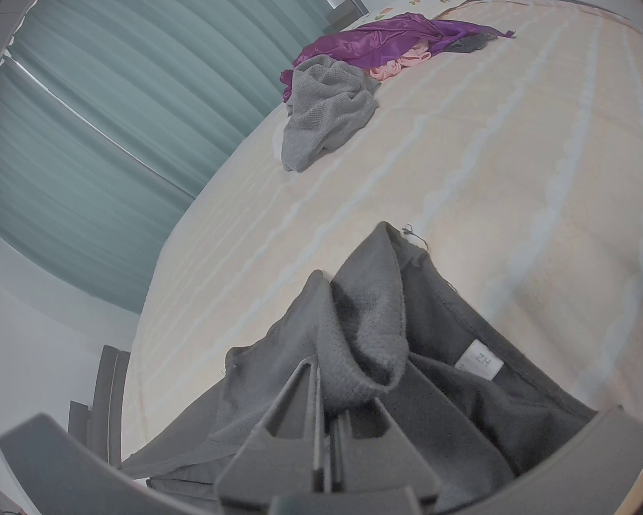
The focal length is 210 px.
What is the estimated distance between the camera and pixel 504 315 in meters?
0.09

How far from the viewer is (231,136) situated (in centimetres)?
122.4

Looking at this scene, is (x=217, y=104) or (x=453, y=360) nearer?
(x=453, y=360)

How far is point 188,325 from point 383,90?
55.6 cm

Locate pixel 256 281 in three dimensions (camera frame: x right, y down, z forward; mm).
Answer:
(-81, 31, 251)

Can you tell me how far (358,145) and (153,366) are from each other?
0.63 m

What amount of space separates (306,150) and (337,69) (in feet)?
0.43

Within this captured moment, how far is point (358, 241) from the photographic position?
179 millimetres

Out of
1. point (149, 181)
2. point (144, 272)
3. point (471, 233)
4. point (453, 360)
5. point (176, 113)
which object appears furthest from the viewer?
point (144, 272)

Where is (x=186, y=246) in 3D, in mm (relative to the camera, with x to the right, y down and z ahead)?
(-452, -36, 611)

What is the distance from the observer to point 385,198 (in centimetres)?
18.2

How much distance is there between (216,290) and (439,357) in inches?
12.59

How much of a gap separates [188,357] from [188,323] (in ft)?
0.23

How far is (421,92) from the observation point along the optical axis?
225 mm

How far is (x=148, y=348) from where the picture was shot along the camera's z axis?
1.487 ft

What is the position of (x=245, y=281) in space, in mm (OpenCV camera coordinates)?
(-103, 32, 268)

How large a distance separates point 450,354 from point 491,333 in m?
0.03

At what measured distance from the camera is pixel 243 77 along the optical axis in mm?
1005

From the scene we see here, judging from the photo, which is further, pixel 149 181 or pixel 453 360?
pixel 149 181

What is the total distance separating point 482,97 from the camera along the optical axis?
0.507ft

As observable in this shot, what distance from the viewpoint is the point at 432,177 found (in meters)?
0.16

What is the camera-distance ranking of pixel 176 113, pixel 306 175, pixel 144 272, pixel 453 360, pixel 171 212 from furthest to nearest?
pixel 144 272 → pixel 171 212 → pixel 176 113 → pixel 306 175 → pixel 453 360

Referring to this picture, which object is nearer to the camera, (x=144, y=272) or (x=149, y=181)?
(x=149, y=181)
